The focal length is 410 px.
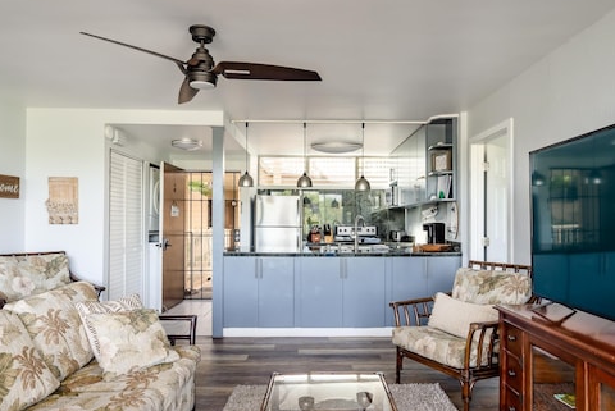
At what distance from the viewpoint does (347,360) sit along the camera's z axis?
3611mm

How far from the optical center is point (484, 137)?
403 centimetres

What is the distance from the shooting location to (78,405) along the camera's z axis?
1.83m

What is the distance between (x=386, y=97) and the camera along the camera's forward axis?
4.03 metres

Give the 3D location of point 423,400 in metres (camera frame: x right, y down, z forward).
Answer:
(0.82, 1.37, 2.77)

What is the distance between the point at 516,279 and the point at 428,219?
100 inches

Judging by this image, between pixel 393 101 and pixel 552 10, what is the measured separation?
1.86 metres

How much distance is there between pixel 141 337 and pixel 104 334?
195 millimetres

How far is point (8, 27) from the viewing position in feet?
8.72

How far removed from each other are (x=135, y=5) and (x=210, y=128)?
2.32 metres

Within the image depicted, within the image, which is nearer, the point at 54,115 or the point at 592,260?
the point at 592,260

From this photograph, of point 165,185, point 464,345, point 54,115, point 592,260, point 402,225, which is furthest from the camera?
point 402,225

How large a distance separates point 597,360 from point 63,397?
239 centimetres

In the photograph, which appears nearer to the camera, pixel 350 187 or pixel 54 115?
pixel 54 115

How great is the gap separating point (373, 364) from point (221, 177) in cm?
252

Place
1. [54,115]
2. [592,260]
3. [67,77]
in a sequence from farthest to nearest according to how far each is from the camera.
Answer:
[54,115]
[67,77]
[592,260]

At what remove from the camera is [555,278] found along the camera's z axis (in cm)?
221

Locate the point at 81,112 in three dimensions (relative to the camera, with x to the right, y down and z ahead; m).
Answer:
(-2.40, -0.99, 4.42)

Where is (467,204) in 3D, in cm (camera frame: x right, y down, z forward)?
(173, -1, 437)

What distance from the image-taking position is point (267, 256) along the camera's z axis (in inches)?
176

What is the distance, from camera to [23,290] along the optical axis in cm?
362

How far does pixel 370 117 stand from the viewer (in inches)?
188
